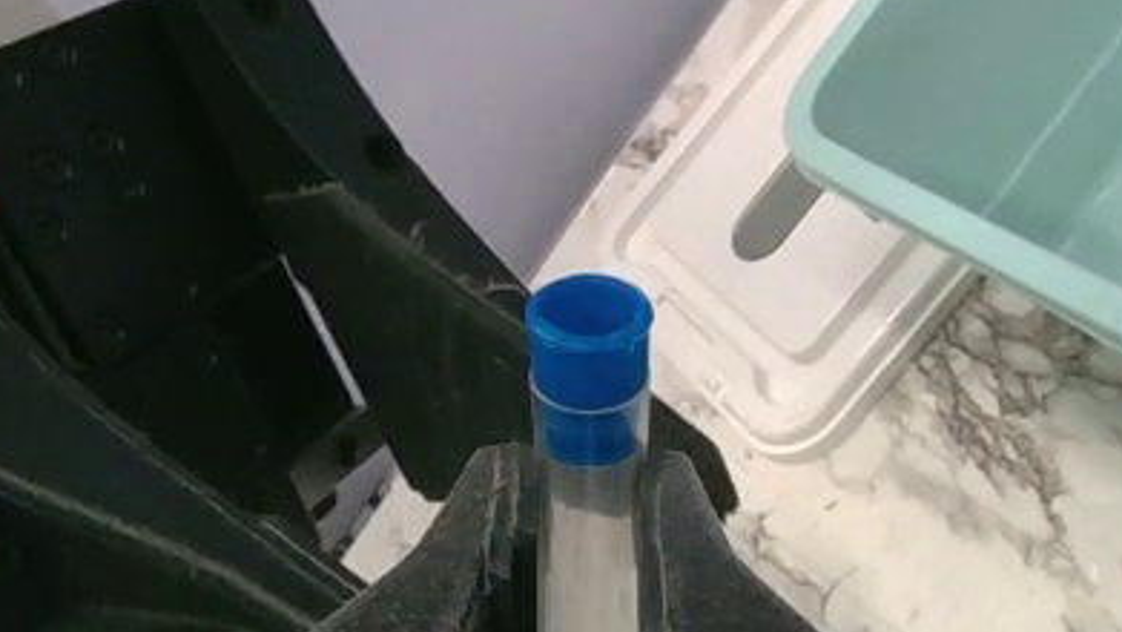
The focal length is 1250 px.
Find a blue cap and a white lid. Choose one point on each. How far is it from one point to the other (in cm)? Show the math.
Blue cap: at (586, 311), depth ~ 12.8 cm
White lid: at (799, 311), depth ~ 56.5 cm
Difference across the image ~ 7.7 cm
Depth difference = 56.5 - 12.8 = 43.7 cm
Total distance = sqrt(difference across the image**2 + depth difference**2) = sqrt(7.7**2 + 43.7**2) = 44.4 cm
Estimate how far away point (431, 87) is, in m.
0.718
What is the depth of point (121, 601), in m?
0.170
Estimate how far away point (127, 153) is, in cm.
19.7
